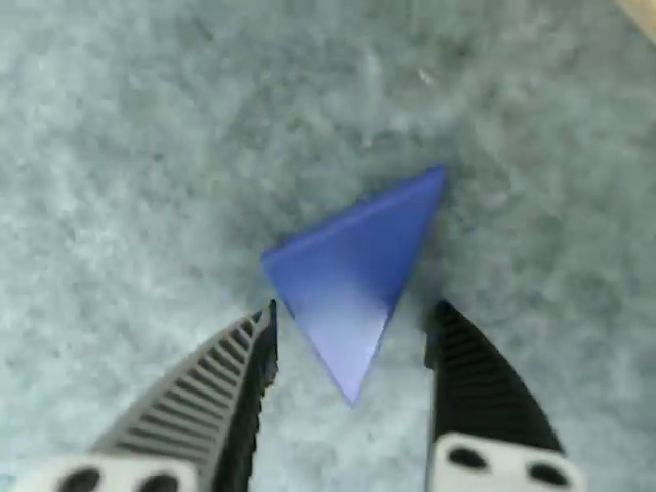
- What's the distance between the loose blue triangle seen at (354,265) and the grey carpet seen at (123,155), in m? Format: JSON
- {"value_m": 0.058}
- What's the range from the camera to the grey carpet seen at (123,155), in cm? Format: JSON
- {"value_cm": 10.6}
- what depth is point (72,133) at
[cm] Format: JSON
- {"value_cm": 10.4}
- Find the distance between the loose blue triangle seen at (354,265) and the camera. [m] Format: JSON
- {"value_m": 0.106}
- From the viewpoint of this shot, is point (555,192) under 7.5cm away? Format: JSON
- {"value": false}
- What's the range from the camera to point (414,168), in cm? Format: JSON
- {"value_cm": 10.5}
